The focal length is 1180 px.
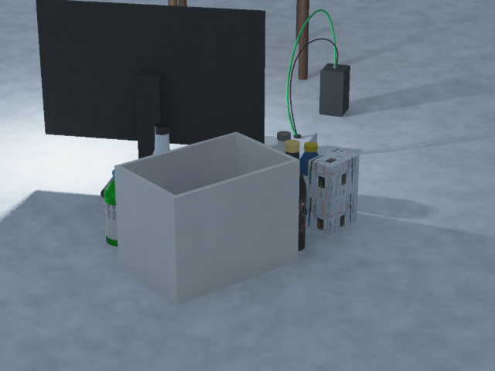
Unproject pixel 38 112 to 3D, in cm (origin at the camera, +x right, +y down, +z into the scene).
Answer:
(-57.0, -19.9, 320.9)

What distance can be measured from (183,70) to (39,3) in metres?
0.351

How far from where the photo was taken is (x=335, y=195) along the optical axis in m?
2.475

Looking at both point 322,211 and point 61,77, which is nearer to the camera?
point 322,211

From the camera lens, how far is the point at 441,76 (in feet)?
11.501

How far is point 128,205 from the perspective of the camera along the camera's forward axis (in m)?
2.266

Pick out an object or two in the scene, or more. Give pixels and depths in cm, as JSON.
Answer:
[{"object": "box", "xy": [332, 190], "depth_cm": 246.2}]

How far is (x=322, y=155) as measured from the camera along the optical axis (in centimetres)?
249.9

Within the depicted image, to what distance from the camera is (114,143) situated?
299.5 cm

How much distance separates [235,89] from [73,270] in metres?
0.557

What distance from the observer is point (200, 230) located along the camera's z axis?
7.199 ft

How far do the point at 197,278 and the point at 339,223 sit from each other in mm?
422

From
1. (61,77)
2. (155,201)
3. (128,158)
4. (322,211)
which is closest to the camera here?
(155,201)

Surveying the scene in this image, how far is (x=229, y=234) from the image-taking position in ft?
7.362

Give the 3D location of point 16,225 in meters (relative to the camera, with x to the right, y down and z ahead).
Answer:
(-0.498, 0.086, 2.541)

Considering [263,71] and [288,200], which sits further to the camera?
[263,71]

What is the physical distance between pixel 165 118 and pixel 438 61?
1283 mm

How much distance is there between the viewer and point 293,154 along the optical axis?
235.4 cm
